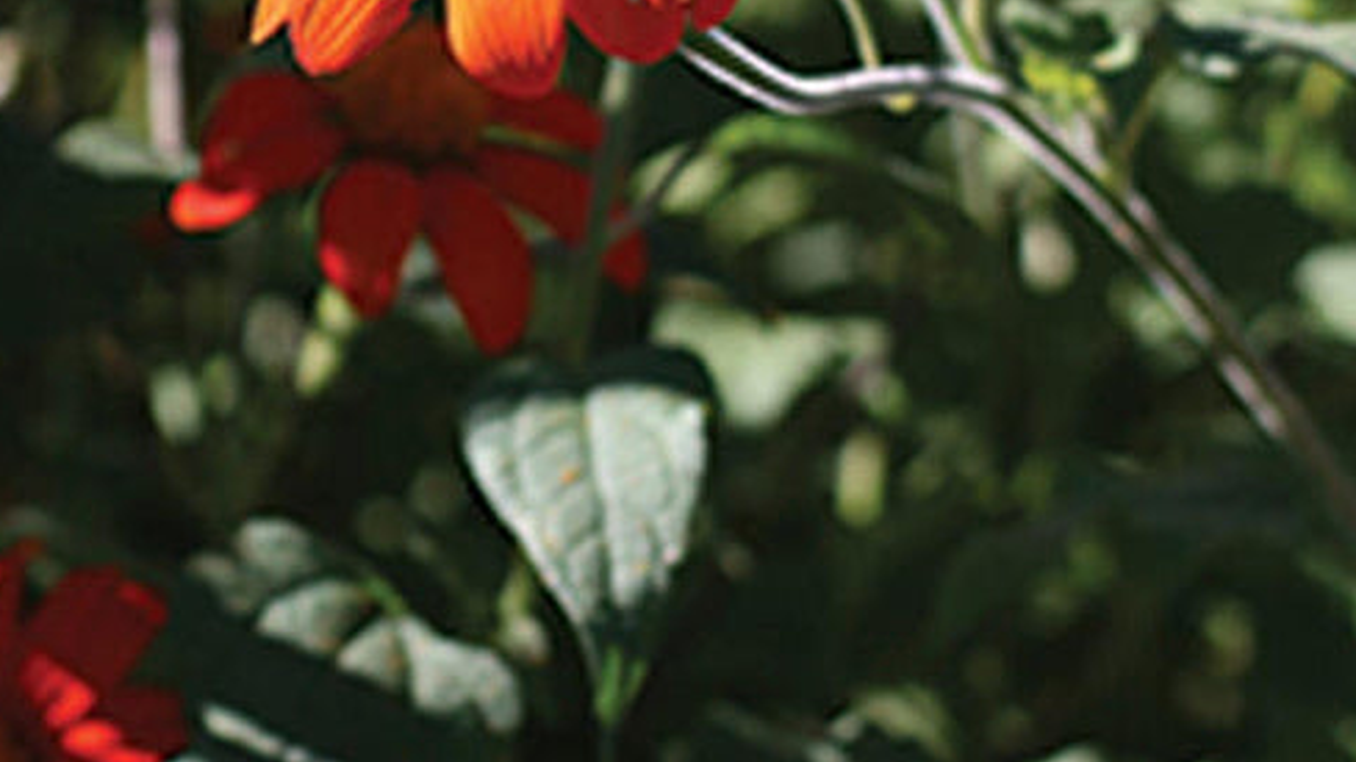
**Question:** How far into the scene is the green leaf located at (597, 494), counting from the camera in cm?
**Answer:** The green leaf located at (597, 494) sits about 36.4cm away.

